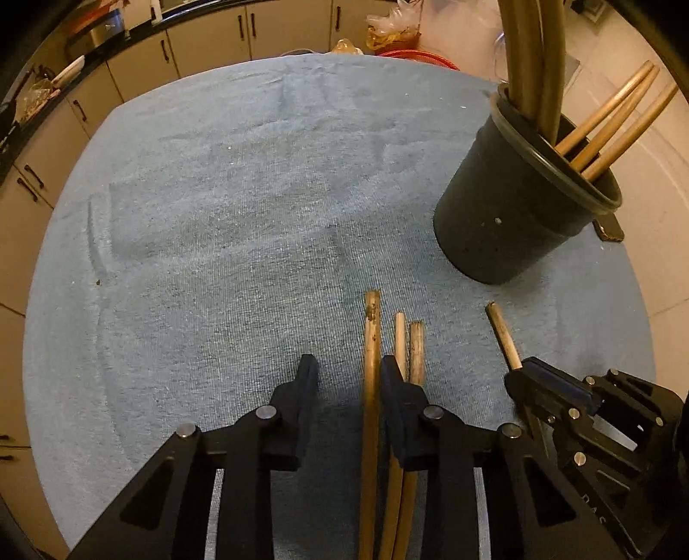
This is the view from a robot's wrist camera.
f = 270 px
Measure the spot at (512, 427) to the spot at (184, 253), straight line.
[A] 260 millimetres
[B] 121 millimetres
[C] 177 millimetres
C

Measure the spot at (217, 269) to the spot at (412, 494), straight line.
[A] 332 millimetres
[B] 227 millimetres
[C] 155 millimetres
C

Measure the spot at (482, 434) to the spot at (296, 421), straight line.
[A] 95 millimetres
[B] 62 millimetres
B

